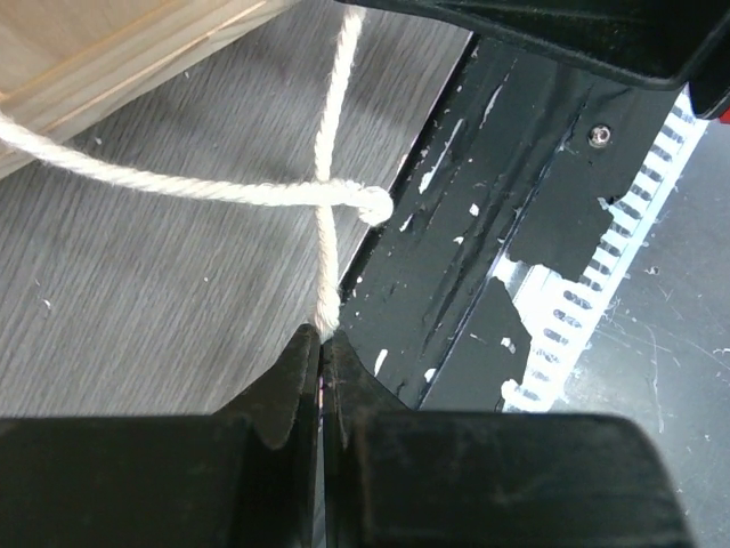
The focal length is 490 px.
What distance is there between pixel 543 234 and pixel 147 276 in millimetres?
195

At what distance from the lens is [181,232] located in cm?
22.3

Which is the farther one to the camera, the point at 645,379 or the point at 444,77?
the point at 645,379

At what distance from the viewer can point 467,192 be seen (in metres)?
0.248

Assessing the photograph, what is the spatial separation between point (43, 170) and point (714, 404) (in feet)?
1.209

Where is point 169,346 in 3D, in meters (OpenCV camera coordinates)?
(-0.093, 0.035, 0.228)

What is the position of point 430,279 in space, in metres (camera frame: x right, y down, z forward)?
(0.032, 0.003, 0.250)

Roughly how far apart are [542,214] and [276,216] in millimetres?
133

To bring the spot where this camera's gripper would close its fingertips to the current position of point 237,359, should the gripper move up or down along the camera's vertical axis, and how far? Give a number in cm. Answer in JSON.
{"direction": "down", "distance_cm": 2.2}

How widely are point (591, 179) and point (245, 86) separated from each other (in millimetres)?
177

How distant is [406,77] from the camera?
0.775 ft

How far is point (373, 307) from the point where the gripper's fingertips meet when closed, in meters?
0.099

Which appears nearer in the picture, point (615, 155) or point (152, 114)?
point (152, 114)

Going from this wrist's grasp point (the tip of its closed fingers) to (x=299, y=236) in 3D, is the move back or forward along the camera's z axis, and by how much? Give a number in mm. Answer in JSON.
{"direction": "forward", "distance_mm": 86}

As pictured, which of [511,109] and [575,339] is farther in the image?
[575,339]

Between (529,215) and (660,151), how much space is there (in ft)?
0.259

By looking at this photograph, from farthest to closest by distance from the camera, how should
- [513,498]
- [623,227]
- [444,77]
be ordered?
[623,227]
[444,77]
[513,498]

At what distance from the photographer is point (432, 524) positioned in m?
0.030

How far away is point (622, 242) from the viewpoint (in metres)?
0.267

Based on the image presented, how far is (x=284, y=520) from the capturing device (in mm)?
61

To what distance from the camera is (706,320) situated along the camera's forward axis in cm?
28.3

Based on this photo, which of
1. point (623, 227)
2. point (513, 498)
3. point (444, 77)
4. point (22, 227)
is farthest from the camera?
point (623, 227)

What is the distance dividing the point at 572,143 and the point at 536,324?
0.093 metres

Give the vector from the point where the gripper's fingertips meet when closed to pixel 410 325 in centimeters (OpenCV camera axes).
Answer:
(3.6, 0.7, 10.2)

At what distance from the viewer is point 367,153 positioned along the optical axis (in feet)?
0.776

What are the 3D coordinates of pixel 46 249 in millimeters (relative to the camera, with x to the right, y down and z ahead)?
(-144, -11, 211)

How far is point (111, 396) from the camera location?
0.737ft
